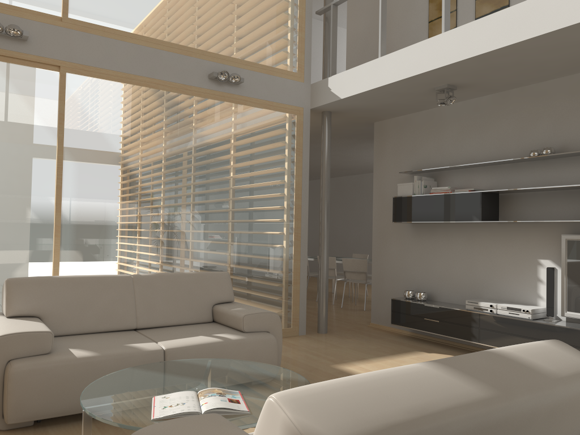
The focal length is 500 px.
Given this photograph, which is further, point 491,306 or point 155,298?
point 491,306

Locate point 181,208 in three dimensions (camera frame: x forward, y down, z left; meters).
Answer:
(5.11, -0.10, 1.10)

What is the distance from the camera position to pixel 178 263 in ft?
16.7

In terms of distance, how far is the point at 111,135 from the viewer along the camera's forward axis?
4721mm

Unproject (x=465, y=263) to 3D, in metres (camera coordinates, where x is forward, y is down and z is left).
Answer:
(5.45, 0.50, -1.90)

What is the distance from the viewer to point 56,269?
444 centimetres

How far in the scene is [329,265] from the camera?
8661mm

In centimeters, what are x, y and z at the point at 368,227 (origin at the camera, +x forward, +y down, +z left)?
(1221, 24, -191)

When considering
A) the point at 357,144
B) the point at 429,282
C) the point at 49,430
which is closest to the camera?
the point at 49,430

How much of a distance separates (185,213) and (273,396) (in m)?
4.16

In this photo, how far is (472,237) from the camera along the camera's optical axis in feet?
17.7

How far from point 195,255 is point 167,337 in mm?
1611

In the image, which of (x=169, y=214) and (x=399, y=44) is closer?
(x=169, y=214)

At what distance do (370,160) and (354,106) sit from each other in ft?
14.0

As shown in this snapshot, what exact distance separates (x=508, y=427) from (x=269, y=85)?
16.2 feet

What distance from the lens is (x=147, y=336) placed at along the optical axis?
371 centimetres

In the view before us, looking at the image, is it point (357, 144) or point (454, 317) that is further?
point (357, 144)

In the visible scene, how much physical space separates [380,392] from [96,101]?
14.0ft

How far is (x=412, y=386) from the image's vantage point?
126 cm

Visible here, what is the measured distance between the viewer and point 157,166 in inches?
196

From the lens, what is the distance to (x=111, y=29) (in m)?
4.73

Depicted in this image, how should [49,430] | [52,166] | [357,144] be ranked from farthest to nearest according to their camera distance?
[357,144], [52,166], [49,430]

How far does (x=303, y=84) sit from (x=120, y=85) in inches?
85.6
